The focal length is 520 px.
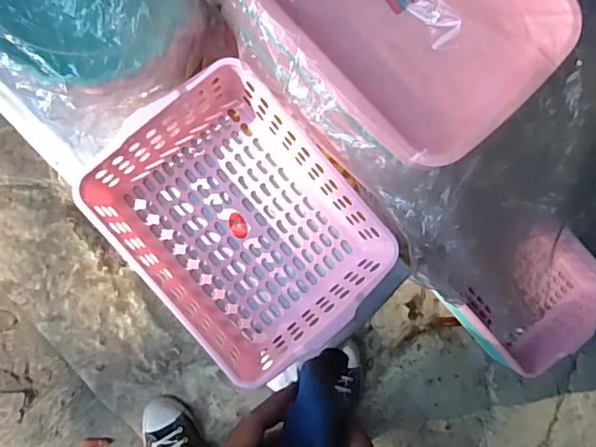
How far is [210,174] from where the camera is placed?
2.123 feet

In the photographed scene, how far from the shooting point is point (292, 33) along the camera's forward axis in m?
0.463

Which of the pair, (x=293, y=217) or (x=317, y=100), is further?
(x=293, y=217)

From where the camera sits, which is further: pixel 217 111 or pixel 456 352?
pixel 456 352

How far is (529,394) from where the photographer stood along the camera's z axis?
111.1cm

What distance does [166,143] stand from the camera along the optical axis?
2.077ft

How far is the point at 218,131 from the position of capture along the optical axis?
2.138 feet

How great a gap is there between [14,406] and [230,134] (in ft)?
2.535

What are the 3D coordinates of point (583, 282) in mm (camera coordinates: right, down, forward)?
(526, 109, 966)

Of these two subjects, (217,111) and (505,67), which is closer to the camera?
(505,67)

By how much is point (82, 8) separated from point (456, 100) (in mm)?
361

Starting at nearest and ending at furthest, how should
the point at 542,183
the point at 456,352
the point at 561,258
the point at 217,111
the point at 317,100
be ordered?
the point at 317,100 → the point at 542,183 → the point at 217,111 → the point at 561,258 → the point at 456,352

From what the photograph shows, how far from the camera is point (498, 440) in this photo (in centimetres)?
111.2

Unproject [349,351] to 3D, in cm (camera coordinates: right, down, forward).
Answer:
(10.5, 26.0, 106.2)

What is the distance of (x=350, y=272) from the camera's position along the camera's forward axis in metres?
0.649

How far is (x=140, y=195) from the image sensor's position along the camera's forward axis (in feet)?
2.091

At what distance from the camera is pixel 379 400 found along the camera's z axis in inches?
43.13

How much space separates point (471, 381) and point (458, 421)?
88 mm

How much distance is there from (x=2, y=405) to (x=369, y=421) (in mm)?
732

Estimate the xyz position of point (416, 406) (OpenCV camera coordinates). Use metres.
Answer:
(0.250, 0.388, 1.106)

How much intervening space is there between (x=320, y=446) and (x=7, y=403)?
0.905m

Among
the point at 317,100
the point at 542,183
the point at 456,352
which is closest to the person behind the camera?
the point at 317,100

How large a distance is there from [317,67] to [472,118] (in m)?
0.151
